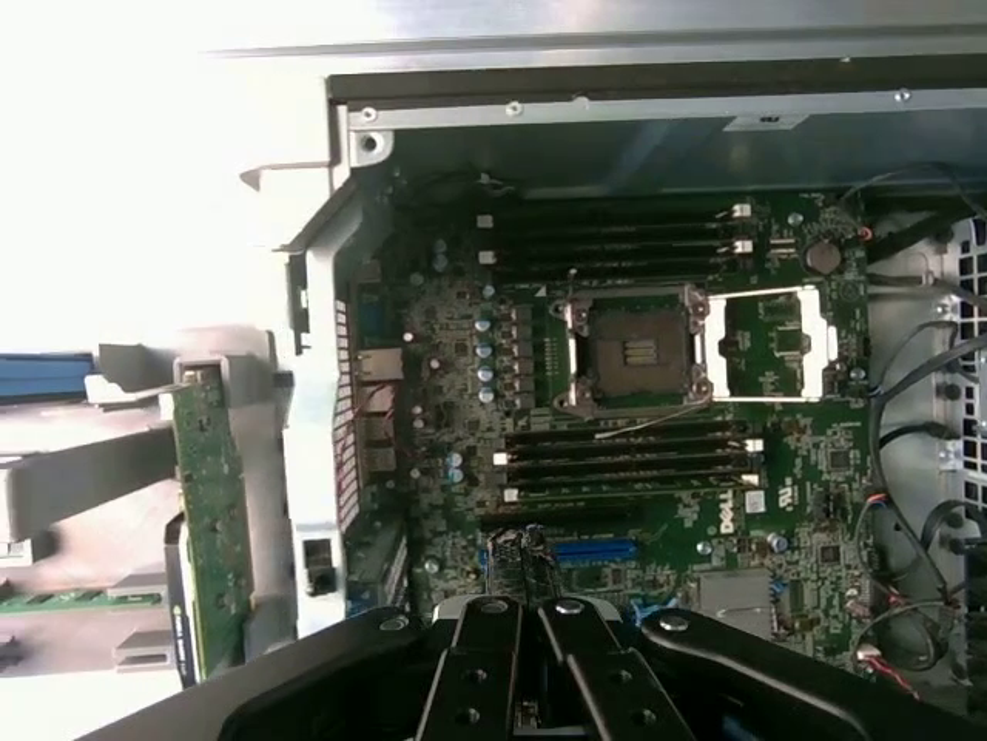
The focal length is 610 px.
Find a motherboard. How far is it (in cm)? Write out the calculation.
Position in the image: (628, 378)
Edge pixels: (355, 433), (865, 428)
Size in the image = √((865 − 355)² + (433 − 428)²) = 510 px
Real size ≈ 30.5 cm
Depth = focal length × real size / size in the image = 610 × 30.5 / 510 = 36.5 cm
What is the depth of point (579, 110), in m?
0.209
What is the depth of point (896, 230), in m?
0.378
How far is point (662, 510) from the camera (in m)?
0.365
